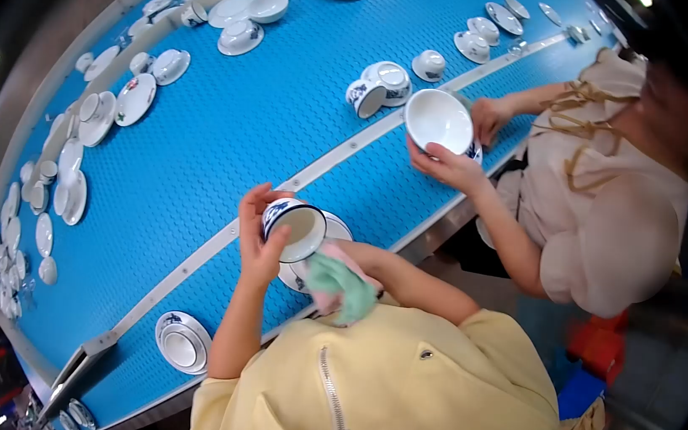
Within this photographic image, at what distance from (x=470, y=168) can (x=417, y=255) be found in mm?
270

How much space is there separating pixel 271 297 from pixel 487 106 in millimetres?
590

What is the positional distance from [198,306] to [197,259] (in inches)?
4.05

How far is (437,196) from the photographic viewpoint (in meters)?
0.520

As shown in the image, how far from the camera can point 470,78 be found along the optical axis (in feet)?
1.793

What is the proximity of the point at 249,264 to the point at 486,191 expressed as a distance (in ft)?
1.091

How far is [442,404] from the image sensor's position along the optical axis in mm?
158

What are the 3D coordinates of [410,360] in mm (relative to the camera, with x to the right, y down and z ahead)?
(63, 132, 206)

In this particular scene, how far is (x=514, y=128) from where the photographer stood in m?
0.553

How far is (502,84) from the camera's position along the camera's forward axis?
559 mm

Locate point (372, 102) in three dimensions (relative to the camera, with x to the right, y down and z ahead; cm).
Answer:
(5.8, -22.5, 48.5)

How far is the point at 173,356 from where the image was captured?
39.2 centimetres

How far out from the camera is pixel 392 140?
0.516 m

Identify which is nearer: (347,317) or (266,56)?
(347,317)

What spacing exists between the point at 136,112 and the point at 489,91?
898 millimetres

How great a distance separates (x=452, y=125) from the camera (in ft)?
1.228

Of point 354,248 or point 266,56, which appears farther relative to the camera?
point 266,56

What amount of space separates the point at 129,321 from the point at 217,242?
0.352 meters

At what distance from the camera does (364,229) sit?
1.639 feet

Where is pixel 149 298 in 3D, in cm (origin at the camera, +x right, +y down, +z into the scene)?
(-44.7, 18.6, 45.4)
